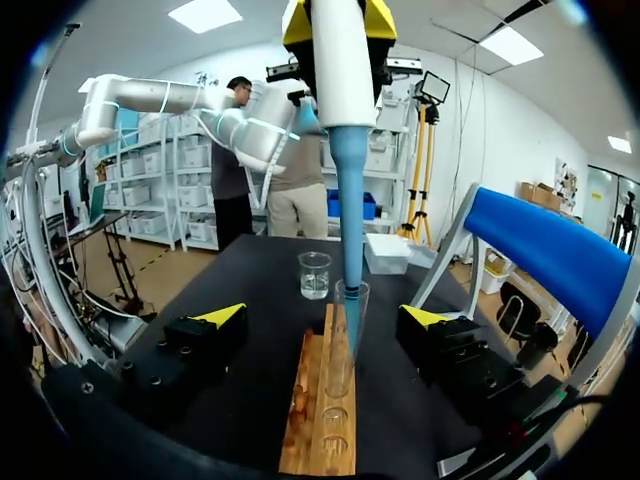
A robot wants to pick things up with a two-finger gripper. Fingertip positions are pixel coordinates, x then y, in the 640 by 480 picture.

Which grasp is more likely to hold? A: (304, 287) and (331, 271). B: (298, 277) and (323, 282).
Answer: A

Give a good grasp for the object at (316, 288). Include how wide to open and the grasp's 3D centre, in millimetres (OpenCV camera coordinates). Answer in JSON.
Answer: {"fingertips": [[292, 275], [335, 280]], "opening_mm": 86, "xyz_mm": [-21, 88, 411]}

